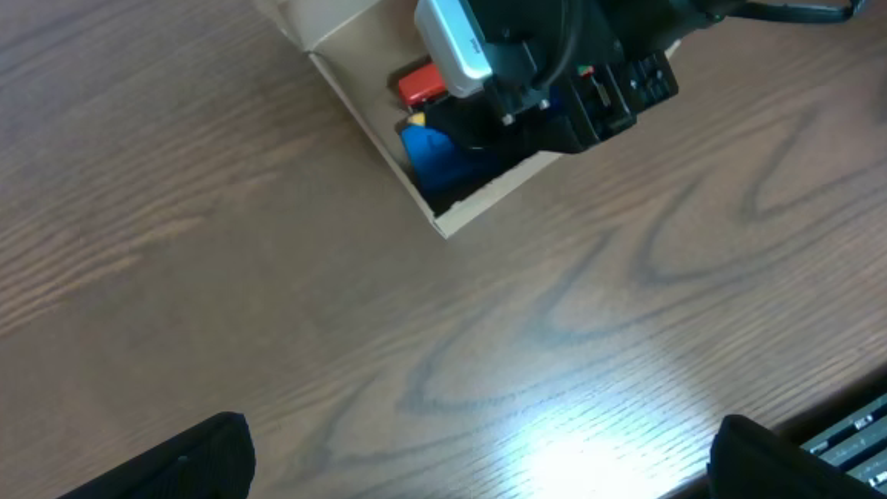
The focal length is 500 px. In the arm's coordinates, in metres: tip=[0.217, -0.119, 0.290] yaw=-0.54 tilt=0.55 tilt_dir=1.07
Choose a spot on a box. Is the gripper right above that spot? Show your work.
Box: at (347, 25)
Where the gripper would land: (483, 342)
Offset right in the image: about -0.115 m
Offset up in the image: about 0.262 m
Image right, in the arm's axes = (cos(yaw), sin(yaw)) = (cos(-0.54), sin(-0.54)) = (0.858, -0.514)
Image up, in the arm's axes = (-sin(yaw), cos(yaw)) = (0.514, 0.858)
Move = offset right * image right + offset up * image up = -0.115 * (0.858, -0.514) + 0.262 * (0.514, 0.858) = (0.036, 0.284) m
Goal = tip + move = (0.217, -0.119) + (0.036, 0.284) = (0.253, 0.165) m
Length of the move = sqrt(0.036^2 + 0.284^2) = 0.286 m
Lined up (within 0.02 m)? 0.286 >= 0.02, so no
